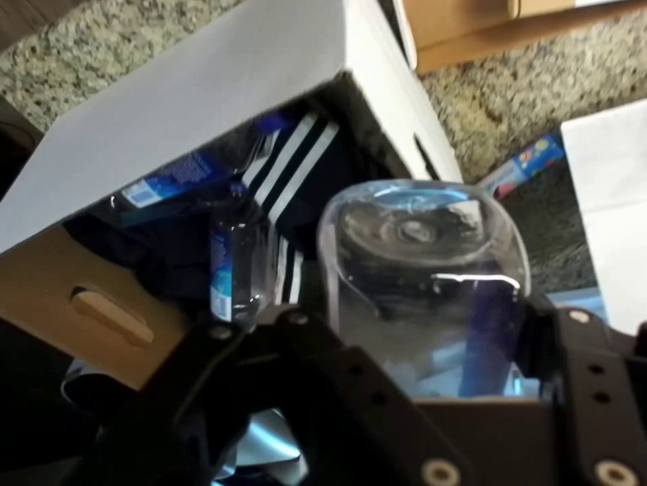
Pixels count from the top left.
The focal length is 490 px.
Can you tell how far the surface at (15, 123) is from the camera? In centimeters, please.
Around 151 centimeters.
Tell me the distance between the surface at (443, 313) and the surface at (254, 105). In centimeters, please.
Around 20 centimeters.
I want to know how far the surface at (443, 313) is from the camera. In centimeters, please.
Around 15 centimeters.
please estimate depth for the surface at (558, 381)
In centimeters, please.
Around 11 centimeters.
